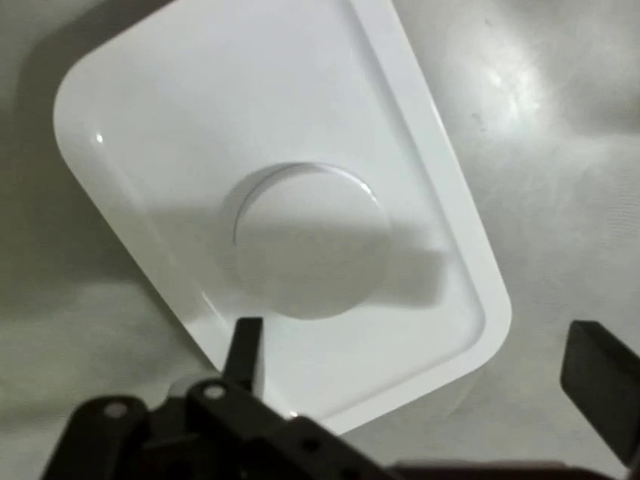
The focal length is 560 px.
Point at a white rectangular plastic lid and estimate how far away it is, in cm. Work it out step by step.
Location: (255, 146)
Opposite edges: (145, 272), (443, 128)
Apparent size = sqrt((443 - 145)^2 + (272 - 128)^2) = 331 px
True size: about 10.7 cm
Depth = focal length * true size / apparent size = 560 * 10.7 / 331 = 18.1 cm
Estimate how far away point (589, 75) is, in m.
0.20
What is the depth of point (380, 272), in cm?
18.6
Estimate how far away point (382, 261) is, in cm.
18.4
